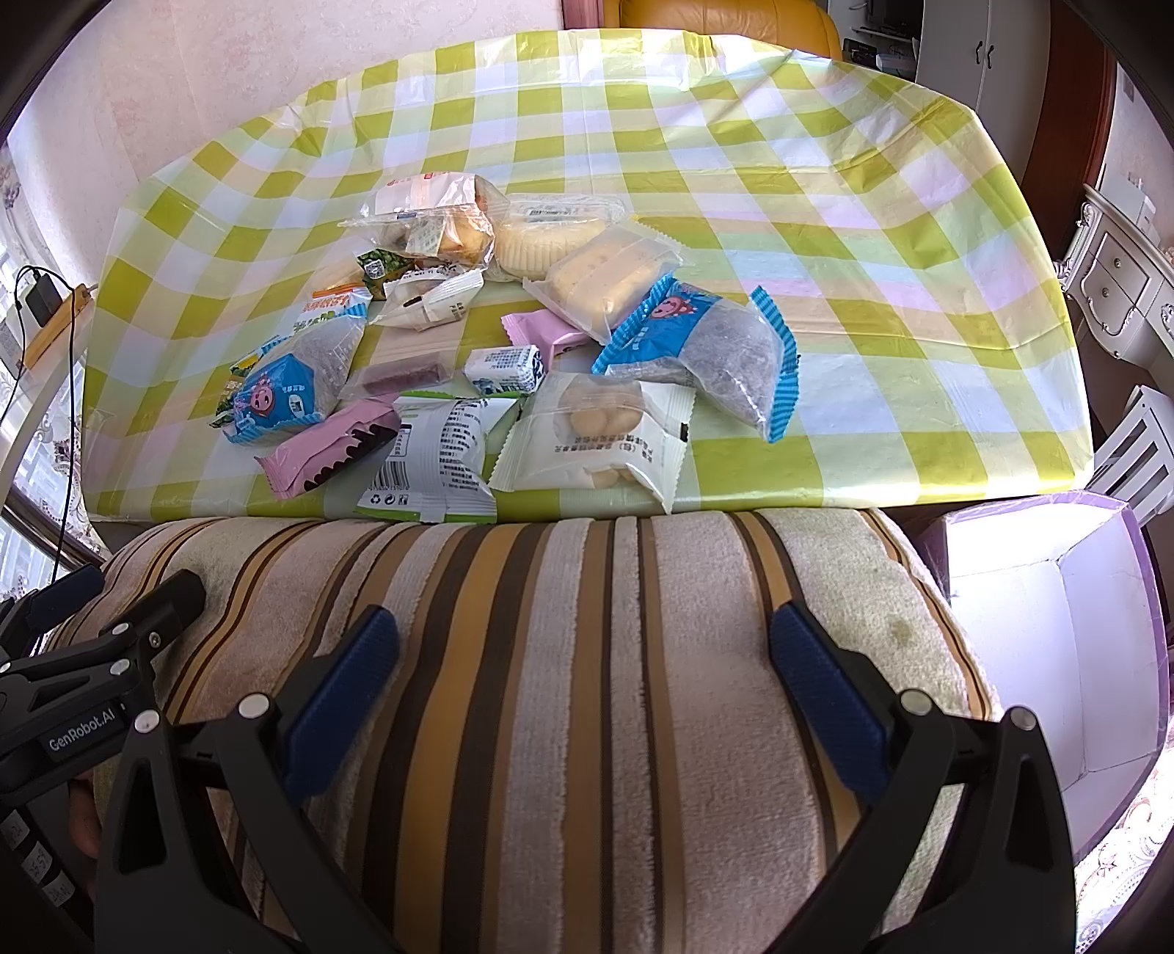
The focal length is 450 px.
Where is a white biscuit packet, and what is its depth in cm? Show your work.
Position in the image: (588, 432)
Endpoints: (513, 427), (685, 450)
Span in the image = √((685 − 513)² + (450 − 427)²) = 174 px
Physical span ≈ 7.5 cm
Distance = focal length × physical span ÷ span in the image = 450 × 7.5 ÷ 174 = 19.4 cm
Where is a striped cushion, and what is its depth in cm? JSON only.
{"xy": [585, 763], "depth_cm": 8.0}
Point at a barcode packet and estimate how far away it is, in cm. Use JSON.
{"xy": [430, 475], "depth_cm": 16.8}
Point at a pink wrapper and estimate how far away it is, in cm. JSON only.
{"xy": [348, 435], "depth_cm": 17.8}
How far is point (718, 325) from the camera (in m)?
0.172
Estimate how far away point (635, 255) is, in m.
0.194
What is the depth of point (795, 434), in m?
0.191
